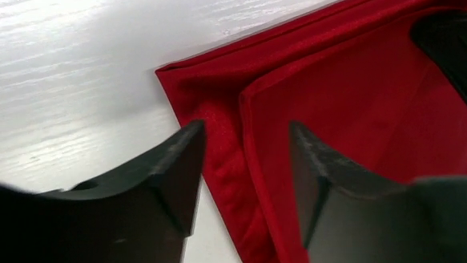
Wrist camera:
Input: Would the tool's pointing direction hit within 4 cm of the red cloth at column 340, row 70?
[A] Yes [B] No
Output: B
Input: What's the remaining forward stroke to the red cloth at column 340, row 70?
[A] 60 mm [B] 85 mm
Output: A
